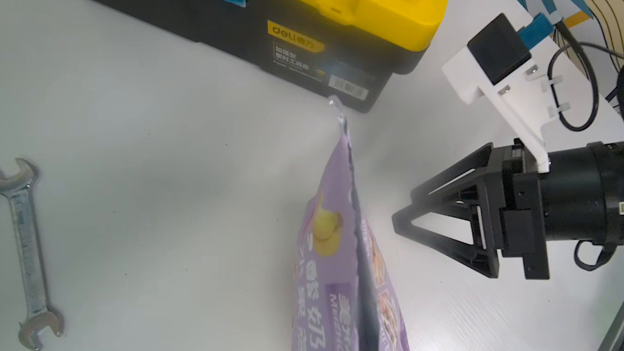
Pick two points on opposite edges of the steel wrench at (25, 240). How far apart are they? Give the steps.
Actual span ~ 12.3 cm
Edges: (14, 176), (41, 329)
Apparent span = sqrt((41 - 14)**2 + (329 - 176)**2) = 155 px
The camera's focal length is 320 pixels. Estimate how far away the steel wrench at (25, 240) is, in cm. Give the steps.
Depth = focal length * actual span / apparent span = 320 * 12.3 / 155 = 25.4 cm
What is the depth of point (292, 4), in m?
0.25
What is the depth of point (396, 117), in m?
0.39
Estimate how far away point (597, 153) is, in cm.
19.7
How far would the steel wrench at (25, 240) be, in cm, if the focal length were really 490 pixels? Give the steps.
Depth = focal length * actual span / apparent span = 490 * 12.3 / 155 = 38.9 cm
